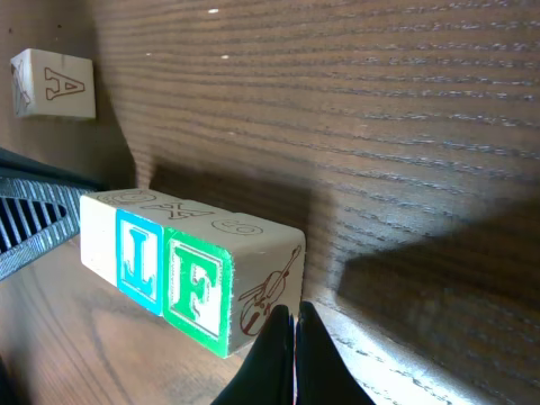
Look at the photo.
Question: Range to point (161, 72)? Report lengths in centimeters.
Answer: 15 cm from the camera.

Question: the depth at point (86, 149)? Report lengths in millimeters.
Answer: Close to 209 mm.

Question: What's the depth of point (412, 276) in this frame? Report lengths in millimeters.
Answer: 89 mm or so.

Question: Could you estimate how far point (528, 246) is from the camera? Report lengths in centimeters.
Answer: Close to 7 cm.

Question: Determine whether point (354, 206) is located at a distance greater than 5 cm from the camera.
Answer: yes

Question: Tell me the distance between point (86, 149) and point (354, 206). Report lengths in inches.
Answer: Somewhere around 7 in.

